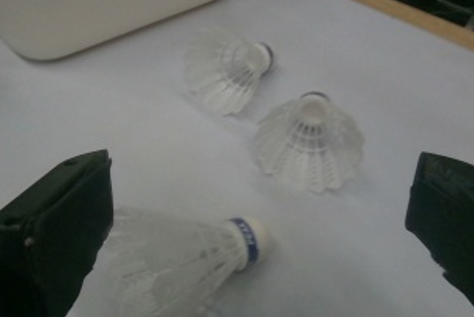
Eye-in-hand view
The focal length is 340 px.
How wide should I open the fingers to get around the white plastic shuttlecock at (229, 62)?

6.0 cm

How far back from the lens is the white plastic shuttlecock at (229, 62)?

27.1 cm

